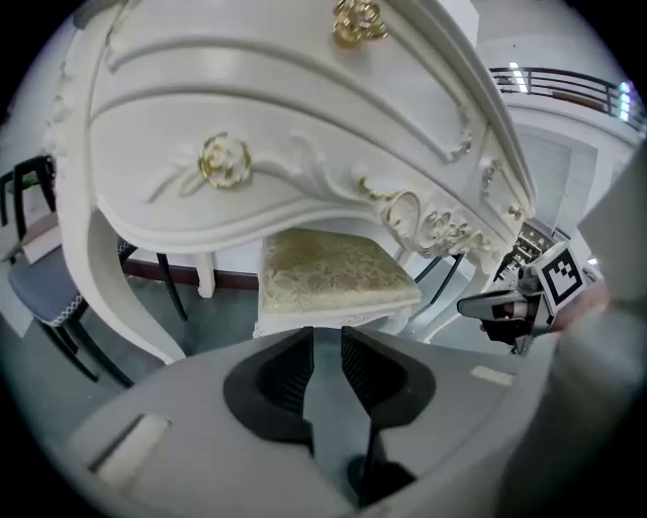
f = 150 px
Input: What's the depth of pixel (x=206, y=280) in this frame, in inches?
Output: 19.0 in.
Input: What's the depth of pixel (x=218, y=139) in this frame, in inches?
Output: 2.2 in.
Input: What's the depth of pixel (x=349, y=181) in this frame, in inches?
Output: 3.8 in.
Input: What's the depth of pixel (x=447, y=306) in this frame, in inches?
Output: 41.9 in.
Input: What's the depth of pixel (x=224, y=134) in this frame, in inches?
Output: 2.2 in.
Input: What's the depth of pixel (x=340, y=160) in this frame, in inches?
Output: 3.4 in.
